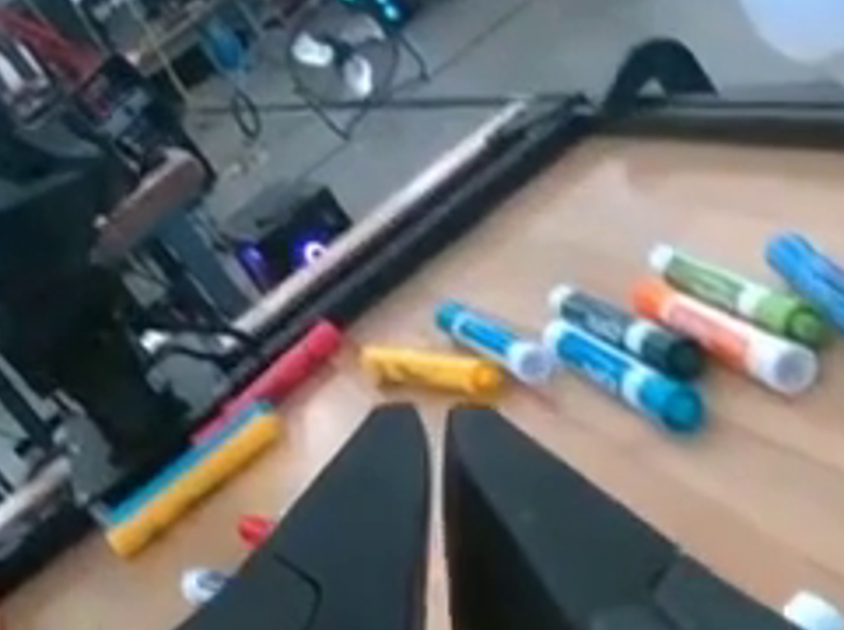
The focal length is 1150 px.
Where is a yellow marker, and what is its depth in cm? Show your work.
Pixel: (239, 442)
Endpoints: (109, 544), (273, 413)
Size in the image = √((273 - 109)² + (544 - 413)²) = 210 px
Real size ≈ 10.9 cm
Depth = focal length · real size / size in the image = 1150 · 10.9 / 210 = 59.7 cm
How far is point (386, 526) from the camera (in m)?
0.08
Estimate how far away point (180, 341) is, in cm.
74.1
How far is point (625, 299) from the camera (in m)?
0.49
